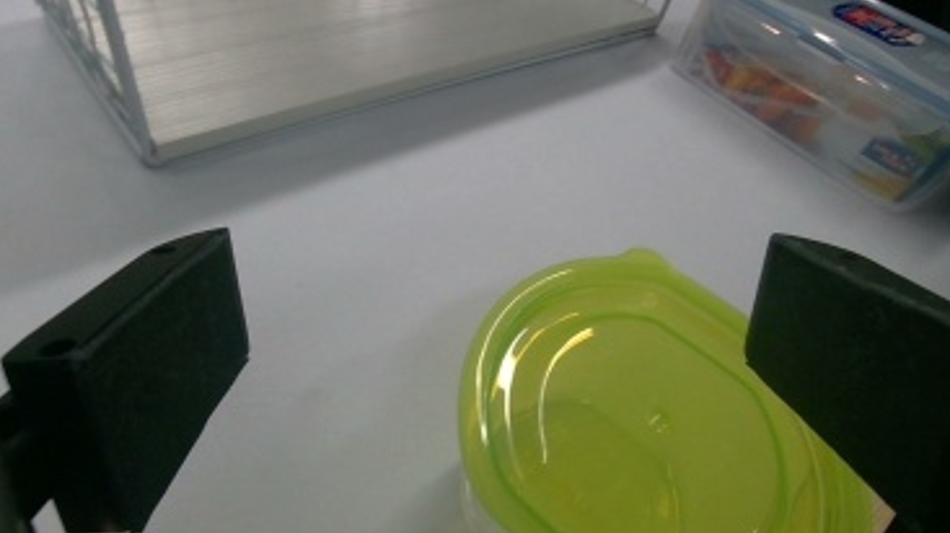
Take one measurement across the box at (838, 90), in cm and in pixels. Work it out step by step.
Physical span ≈ 11.3 cm
Opposite edges: (807, 156), (880, 4)
Span in the image = √((880 - 807)² + (156 - 4)²) = 169 px
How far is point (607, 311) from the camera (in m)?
0.18
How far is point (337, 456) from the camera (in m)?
0.18
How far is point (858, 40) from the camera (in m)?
0.33
